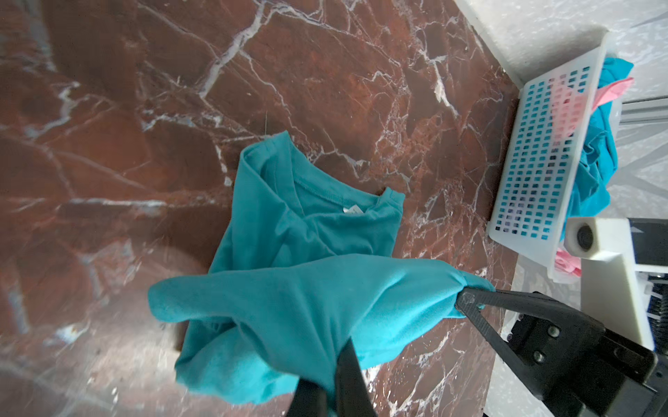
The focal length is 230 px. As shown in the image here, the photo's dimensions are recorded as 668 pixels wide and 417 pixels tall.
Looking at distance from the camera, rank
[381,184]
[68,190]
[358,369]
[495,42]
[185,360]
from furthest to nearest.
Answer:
[495,42] > [381,184] > [185,360] > [68,190] > [358,369]

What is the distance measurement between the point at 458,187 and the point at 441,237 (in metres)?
0.078

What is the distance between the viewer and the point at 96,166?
0.133m

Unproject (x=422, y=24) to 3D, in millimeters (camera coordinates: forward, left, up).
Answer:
(265, -101, 194)

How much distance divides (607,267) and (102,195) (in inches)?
13.59

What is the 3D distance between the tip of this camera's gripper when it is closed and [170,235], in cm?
13.0

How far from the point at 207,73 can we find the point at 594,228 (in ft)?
0.994

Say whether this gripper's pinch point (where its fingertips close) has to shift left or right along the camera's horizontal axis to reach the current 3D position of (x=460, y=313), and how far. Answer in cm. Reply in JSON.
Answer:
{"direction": "right", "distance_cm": 11.3}

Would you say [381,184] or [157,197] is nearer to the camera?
[157,197]

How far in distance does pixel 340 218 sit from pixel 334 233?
1.5 centimetres

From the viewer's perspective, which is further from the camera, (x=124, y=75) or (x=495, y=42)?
(x=495, y=42)

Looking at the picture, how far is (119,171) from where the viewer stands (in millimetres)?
139

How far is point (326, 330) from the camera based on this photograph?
87mm

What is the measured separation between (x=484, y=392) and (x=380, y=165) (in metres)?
0.625

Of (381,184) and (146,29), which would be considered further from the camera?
(381,184)

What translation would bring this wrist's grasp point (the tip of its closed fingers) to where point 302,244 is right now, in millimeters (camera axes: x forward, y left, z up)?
(101, 24, 22)

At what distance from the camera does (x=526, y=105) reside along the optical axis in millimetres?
410

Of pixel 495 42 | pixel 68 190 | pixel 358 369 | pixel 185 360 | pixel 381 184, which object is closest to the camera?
pixel 358 369

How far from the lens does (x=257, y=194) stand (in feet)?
0.575

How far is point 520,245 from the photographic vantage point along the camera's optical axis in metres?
0.376

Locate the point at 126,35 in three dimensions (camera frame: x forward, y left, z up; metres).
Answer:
(0.133, 0.117, 0.092)

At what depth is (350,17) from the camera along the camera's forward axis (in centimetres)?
21.2

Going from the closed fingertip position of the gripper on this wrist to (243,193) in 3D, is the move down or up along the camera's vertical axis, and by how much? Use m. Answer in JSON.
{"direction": "up", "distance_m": 0.060}

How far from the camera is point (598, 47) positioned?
33.9 cm

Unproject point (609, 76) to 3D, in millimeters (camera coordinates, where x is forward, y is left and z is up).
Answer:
(350, -416, 184)

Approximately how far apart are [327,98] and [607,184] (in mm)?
498

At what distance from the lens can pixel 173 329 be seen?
0.166m
